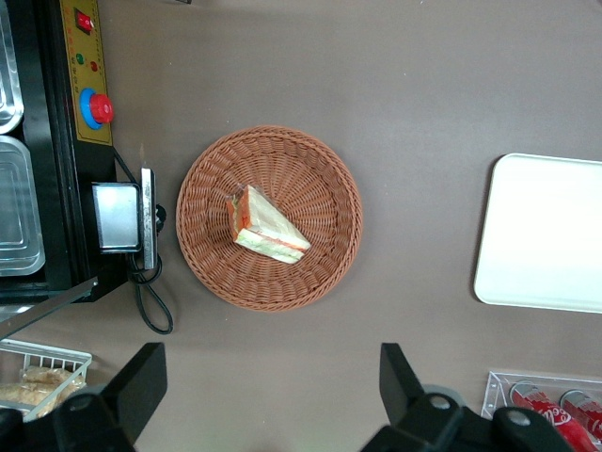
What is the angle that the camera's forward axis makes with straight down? 8 degrees
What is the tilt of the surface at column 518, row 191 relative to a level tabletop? 0 degrees
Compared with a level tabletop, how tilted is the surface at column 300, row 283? 48 degrees
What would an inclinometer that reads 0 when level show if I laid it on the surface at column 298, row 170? 2 degrees
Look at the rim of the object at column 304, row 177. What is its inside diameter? 274 mm
